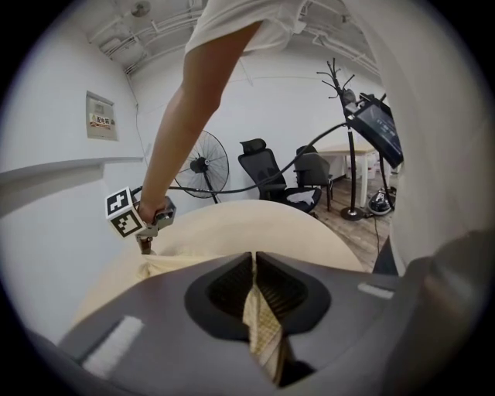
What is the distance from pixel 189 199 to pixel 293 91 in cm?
235.8

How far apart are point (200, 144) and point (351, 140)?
1.586 m

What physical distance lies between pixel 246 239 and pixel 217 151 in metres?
1.262

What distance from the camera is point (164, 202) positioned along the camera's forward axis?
249 mm

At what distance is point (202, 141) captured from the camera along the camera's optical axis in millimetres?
1160

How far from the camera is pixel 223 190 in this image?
5.336 ft

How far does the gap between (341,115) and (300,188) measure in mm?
2062

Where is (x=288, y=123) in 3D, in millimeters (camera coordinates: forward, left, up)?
(1585, -585, 1111)

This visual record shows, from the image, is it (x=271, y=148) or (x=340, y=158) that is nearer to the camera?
(x=271, y=148)

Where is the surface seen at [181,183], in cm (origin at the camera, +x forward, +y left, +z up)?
(95.7, 62.2, 10.9)

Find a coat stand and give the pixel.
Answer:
[344,100]

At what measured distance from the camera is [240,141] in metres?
1.518

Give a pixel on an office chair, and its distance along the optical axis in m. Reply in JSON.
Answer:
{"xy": [267, 165], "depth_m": 1.284}

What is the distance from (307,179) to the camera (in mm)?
1268

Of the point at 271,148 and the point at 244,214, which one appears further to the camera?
the point at 271,148

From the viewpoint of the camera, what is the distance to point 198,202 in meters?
1.577

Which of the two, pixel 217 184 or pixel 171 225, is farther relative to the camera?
pixel 217 184

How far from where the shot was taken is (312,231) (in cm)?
26.1

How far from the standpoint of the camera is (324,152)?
153.4 cm
